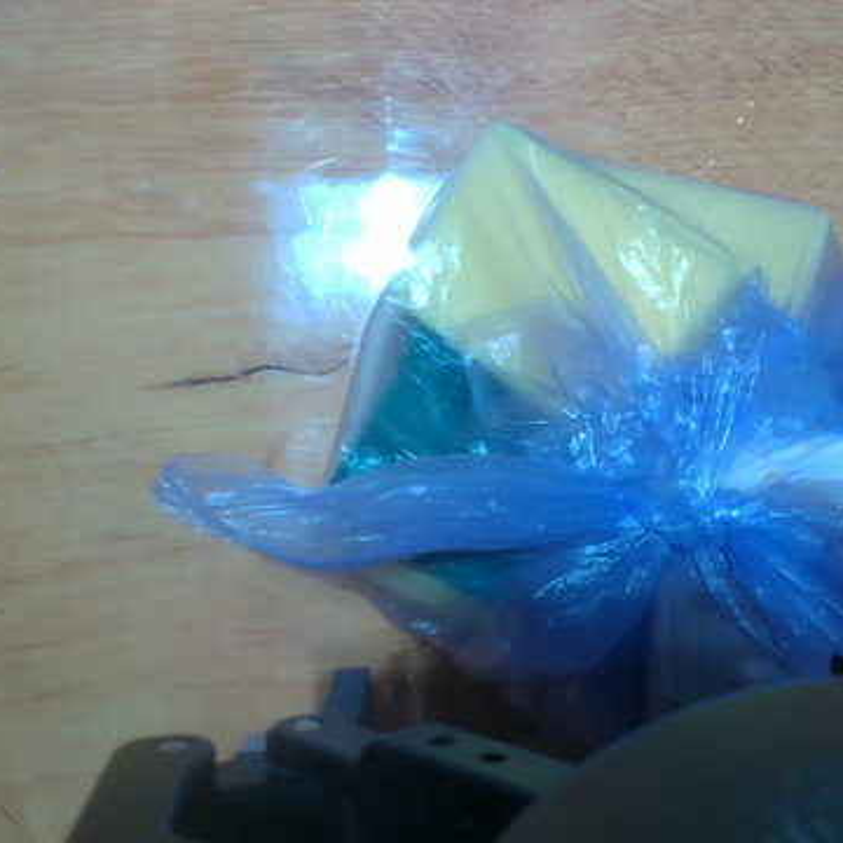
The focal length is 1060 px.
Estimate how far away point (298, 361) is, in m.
0.428
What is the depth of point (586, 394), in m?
0.325
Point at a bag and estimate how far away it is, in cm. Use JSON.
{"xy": [635, 504], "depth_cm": 31.6}
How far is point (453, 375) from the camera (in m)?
0.352
